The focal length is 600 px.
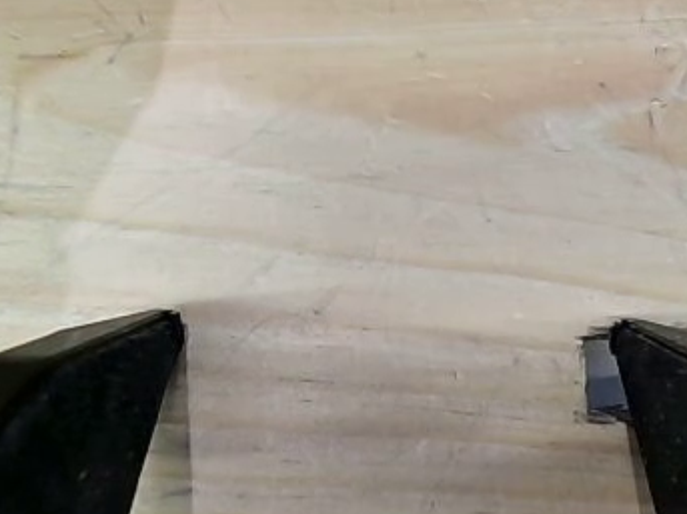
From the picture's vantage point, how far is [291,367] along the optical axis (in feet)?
0.319

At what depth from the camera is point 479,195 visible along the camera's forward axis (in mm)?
104

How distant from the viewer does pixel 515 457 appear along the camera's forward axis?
0.089 meters

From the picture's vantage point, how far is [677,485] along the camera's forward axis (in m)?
0.073

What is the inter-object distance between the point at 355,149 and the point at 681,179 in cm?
5.7

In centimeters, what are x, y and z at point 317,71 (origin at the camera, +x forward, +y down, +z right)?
(11.4, -3.4, -0.4)

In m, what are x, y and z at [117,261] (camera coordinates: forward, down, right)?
(0.105, 0.001, -0.037)

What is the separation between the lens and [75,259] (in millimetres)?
106

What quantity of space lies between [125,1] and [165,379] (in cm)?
7.4

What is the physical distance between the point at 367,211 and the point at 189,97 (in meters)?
0.039

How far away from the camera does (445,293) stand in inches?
3.87

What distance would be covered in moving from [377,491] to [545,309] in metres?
0.039

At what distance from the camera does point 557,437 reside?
0.294 ft

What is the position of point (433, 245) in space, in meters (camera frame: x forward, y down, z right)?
(0.101, -0.002, 0.015)

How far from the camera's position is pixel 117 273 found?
0.105 m

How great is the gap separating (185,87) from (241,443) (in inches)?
2.52

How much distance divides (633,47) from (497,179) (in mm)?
38

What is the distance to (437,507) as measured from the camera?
0.089 meters
